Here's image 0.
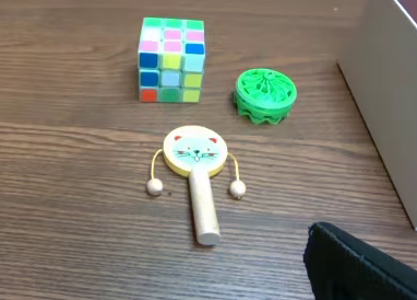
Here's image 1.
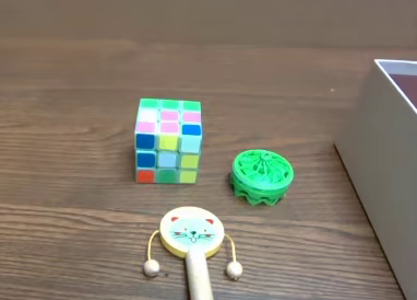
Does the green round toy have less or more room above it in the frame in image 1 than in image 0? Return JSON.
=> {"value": "more"}
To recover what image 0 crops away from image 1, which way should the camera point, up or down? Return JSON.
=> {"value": "up"}
